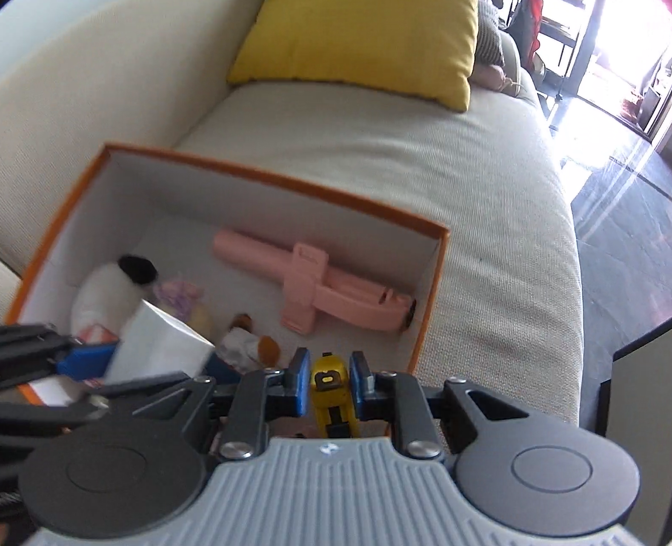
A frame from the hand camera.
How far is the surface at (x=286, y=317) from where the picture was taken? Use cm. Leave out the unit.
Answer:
25.4
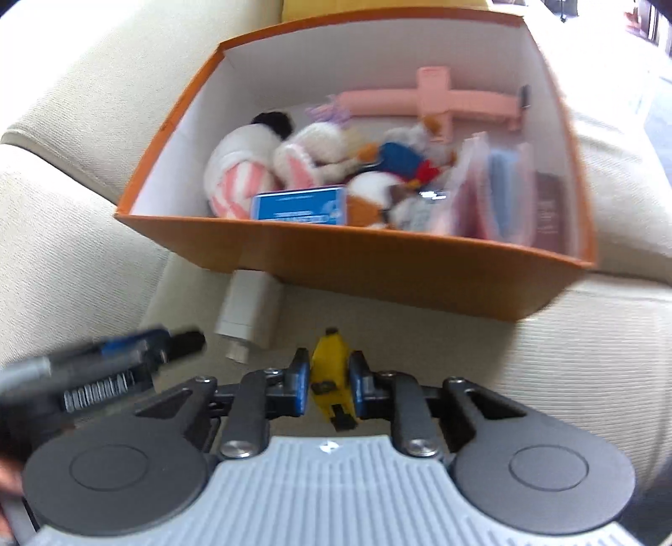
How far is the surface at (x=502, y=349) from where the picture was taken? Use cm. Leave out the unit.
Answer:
19.8
